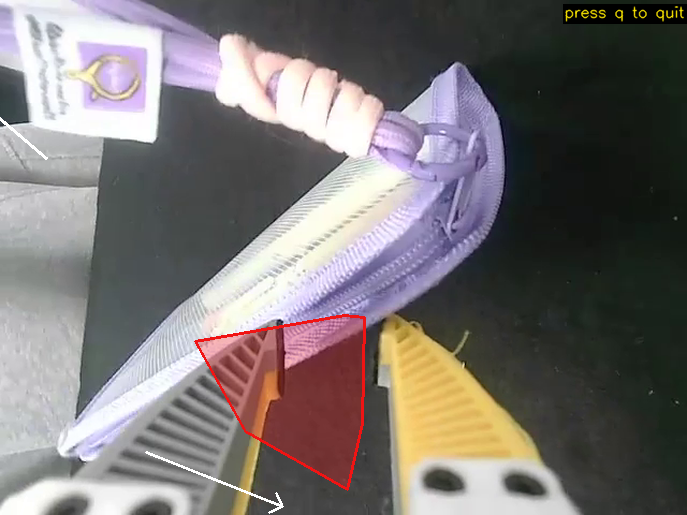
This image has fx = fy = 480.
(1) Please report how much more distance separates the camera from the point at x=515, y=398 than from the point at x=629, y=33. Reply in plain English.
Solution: That's about 40 mm.
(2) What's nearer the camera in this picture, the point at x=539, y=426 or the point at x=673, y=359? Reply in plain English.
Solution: The point at x=673, y=359, by the look of it.
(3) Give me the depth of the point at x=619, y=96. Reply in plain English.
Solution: Estimated at 202 mm.
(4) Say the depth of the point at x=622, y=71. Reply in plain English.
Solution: 201 mm or so.
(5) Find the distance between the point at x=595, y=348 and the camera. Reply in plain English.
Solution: 208 mm, roughly.
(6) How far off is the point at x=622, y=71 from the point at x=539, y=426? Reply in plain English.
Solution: They're about 160 mm apart.
